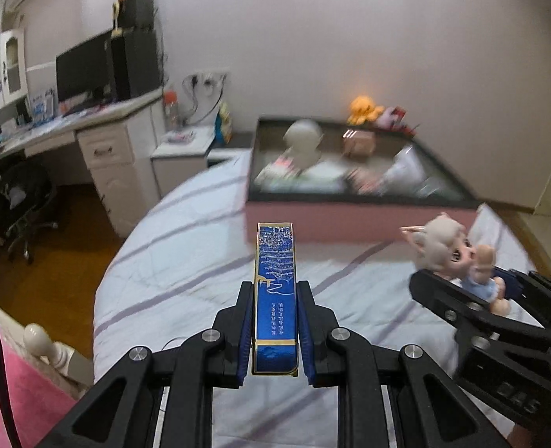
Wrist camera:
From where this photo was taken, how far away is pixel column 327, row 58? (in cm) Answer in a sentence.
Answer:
The distance from the camera to pixel column 327, row 58 is 104.7 cm.
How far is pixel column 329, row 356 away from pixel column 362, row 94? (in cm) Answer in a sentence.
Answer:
The 3D distance between pixel column 329, row 356 and pixel column 362, row 94 comes to 142.7 cm.
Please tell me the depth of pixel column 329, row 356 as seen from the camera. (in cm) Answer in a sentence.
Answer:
Pixel column 329, row 356 appears at a camera distance of 7.1 cm.
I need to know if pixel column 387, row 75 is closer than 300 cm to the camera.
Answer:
yes
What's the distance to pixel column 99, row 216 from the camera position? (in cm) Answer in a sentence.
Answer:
Pixel column 99, row 216 is at a depth of 131.1 cm.
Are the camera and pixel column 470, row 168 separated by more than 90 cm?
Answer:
yes
